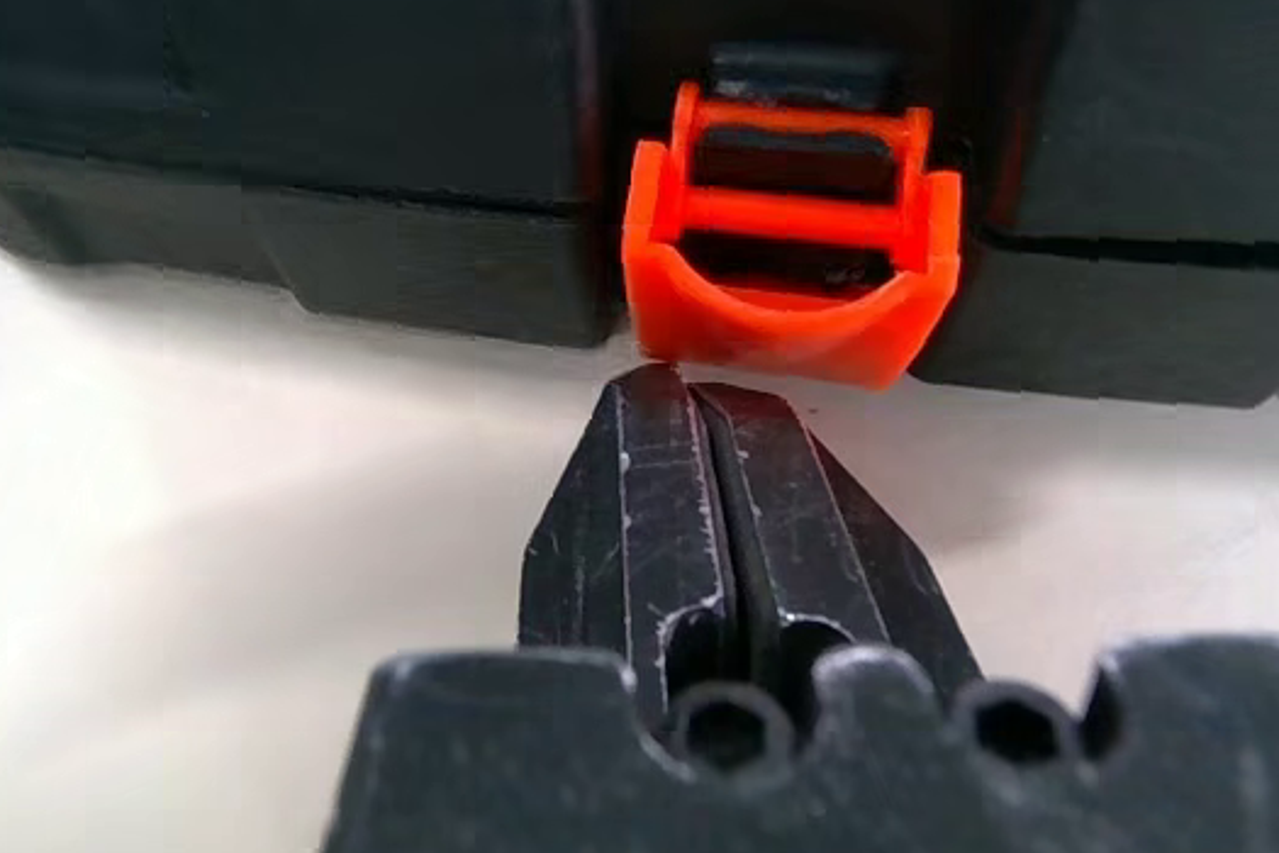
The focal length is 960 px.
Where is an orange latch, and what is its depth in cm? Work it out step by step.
Position in the image: (773, 320)
Opposite edges: (627, 218), (959, 254)
Span in the image = √((959 - 627)² + (254 - 218)²) = 334 px
Real span ≈ 2.8 cm
Depth = focal length × real span / span in the image = 960 × 2.8 / 334 = 8.0 cm
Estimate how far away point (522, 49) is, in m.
0.08
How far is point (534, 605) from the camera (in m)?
0.06
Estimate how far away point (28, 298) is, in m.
0.13
